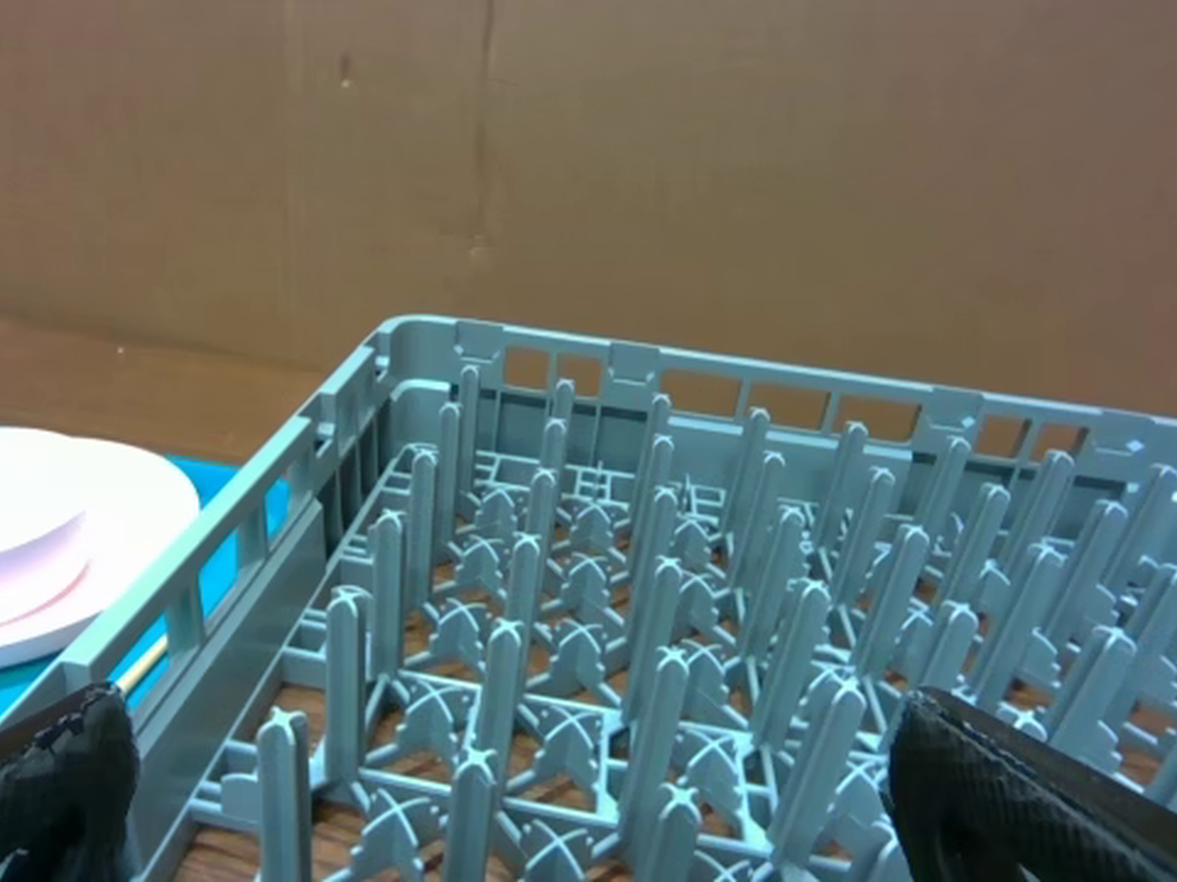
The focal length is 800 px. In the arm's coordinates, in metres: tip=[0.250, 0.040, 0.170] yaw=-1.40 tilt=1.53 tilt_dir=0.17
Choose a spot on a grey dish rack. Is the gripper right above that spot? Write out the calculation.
Grey dish rack: pixel (1048, 576)
Spot straight below the gripper: below the image
Gap right in the image ≈ 0.224 m
Gap up in the image ≈ 0.190 m
Image right, in the arm's axes = (cos(yaw), sin(yaw)) = (cos(-1.40), sin(-1.40)) = (0.170, -0.985)
Image up, in the arm's axes = (-sin(yaw), cos(yaw)) = (0.985, 0.170)
Move = gap right * image right + gap up * image up = 0.224 * (0.170, -0.985) + 0.190 * (0.985, 0.170) = (0.225, -0.188) m
New position = tip + move = (0.250, 0.040) + (0.225, -0.188) = (0.475, -0.148) m
Length of the move = sqrt(0.225^2 + (-0.188)^2) = 0.293 m
Lined up (within 0.02 m)? 0.293 >= 0.02, so no
